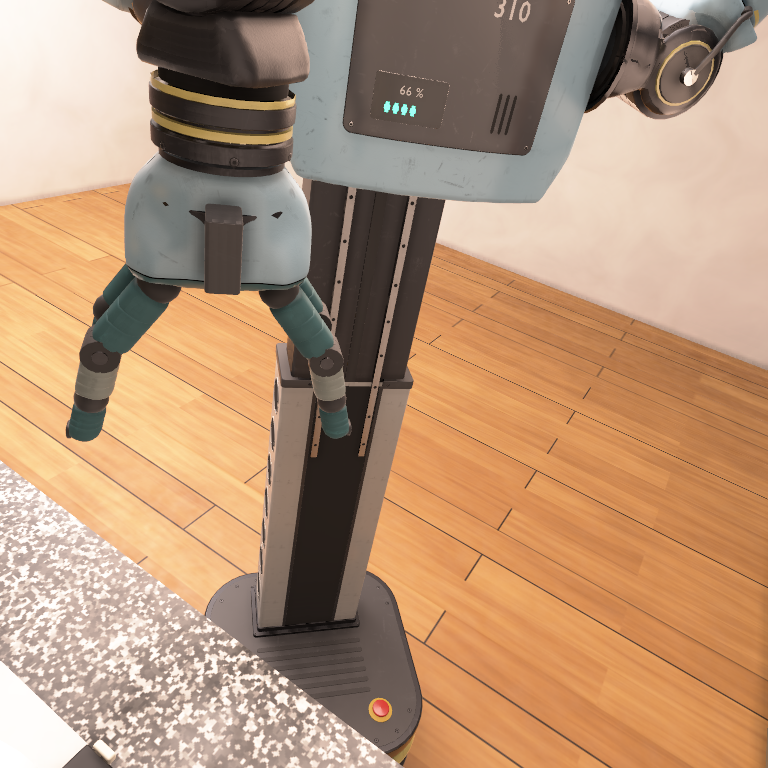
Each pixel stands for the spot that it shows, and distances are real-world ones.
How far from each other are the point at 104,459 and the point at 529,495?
4.776ft

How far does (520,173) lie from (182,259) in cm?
46.4

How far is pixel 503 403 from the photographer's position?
263.6cm

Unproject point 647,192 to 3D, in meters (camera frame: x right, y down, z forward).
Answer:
(1.459, -1.061, 3.337)

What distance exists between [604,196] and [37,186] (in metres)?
3.303

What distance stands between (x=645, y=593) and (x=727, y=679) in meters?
0.300

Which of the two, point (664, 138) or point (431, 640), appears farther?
point (664, 138)

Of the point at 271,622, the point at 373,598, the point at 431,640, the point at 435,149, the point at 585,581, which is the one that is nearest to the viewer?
the point at 435,149

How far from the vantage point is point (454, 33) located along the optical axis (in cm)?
52.5

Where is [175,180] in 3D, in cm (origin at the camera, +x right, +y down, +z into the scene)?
(-8.5, -8.3, 24.7)

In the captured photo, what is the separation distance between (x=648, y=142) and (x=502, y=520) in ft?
7.740

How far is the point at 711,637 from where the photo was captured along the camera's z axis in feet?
5.877

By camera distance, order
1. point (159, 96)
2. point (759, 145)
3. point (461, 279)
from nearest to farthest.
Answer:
point (159, 96)
point (759, 145)
point (461, 279)

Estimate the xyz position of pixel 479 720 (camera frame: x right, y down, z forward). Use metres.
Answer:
(0.232, 0.818, 1.465)

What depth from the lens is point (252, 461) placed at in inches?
81.37

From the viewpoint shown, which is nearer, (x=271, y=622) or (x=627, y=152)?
(x=271, y=622)

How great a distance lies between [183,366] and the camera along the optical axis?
2.450 metres

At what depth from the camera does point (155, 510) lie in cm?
182.1

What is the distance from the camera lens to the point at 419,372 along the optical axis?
8.944 ft

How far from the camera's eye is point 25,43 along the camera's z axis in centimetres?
316.1

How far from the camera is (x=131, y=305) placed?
0.269 metres

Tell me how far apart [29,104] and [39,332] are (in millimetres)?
1653

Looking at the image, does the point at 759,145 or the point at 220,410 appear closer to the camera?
the point at 220,410
